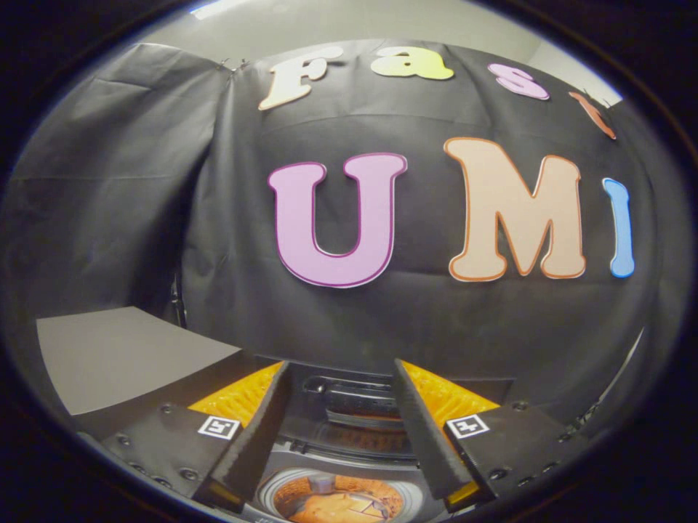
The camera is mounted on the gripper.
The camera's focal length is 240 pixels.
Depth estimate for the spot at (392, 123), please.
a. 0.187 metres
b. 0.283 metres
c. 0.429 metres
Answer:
c
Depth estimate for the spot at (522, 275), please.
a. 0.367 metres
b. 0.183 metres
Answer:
a
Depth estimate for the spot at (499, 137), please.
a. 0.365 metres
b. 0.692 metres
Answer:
a
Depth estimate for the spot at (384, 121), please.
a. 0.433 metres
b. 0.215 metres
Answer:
a
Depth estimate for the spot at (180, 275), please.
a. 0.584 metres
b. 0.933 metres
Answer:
a
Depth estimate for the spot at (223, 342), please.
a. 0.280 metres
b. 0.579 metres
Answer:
b
